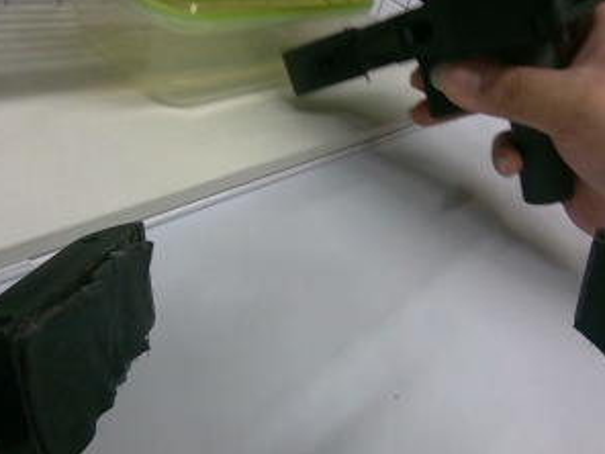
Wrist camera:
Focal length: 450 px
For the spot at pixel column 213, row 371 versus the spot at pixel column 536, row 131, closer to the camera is the spot at pixel column 213, row 371.
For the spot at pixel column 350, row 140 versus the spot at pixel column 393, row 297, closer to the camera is the spot at pixel column 393, row 297.
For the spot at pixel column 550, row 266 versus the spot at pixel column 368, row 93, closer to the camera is the spot at pixel column 550, row 266.
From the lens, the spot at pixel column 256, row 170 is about 209mm away.
